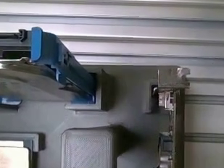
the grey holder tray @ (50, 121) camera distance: 299 mm
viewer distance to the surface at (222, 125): 283 mm
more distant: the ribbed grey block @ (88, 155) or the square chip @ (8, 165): The square chip
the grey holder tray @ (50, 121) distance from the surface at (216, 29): 198 mm
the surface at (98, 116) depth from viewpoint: 294 mm
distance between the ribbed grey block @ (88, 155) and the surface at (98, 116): 145 mm
